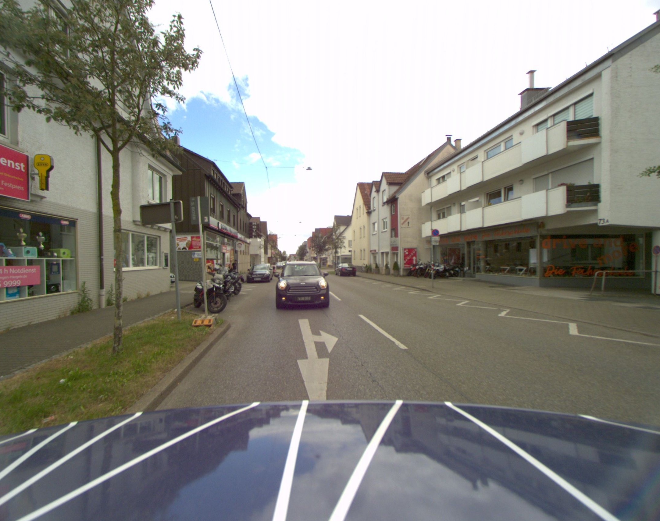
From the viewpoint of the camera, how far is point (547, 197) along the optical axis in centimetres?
1321

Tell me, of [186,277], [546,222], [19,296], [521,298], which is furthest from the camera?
[186,277]

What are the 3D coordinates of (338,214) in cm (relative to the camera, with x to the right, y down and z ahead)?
(136, -954, 5876)

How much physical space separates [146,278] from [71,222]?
432 cm

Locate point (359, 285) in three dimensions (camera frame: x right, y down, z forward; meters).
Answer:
(1.87, 1.69, 19.26)

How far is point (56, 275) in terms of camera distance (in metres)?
6.60

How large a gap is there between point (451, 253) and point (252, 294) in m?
18.7

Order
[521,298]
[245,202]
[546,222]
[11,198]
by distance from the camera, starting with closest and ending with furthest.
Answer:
[11,198] < [521,298] < [546,222] < [245,202]

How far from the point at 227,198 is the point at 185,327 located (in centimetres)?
2162

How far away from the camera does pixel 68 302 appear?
6.89m

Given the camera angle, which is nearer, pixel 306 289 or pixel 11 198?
pixel 11 198

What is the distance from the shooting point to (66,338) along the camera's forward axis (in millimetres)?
5366

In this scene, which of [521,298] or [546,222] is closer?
[521,298]

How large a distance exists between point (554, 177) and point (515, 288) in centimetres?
560

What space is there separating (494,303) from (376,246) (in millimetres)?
21525

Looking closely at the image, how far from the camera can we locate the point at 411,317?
323 inches

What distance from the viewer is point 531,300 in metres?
11.1

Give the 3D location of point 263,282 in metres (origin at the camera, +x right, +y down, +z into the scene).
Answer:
(-5.50, 1.80, 22.13)

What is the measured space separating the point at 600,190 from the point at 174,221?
1590 cm

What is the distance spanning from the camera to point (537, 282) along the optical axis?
600 inches

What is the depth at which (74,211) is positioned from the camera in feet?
23.6

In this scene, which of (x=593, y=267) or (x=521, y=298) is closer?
(x=521, y=298)

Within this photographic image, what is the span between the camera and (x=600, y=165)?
12.4 meters
